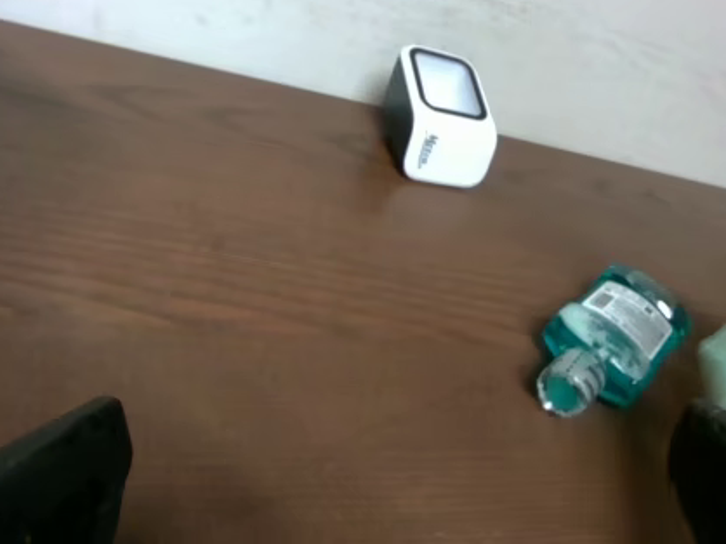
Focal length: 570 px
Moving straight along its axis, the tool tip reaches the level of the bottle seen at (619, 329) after 231 millimeters.
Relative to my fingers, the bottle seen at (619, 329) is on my right.
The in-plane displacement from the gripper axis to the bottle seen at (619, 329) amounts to 145 millimeters to the right and 146 millimeters down.
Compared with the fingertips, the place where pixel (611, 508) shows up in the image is lower.
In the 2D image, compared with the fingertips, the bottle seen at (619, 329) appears higher.
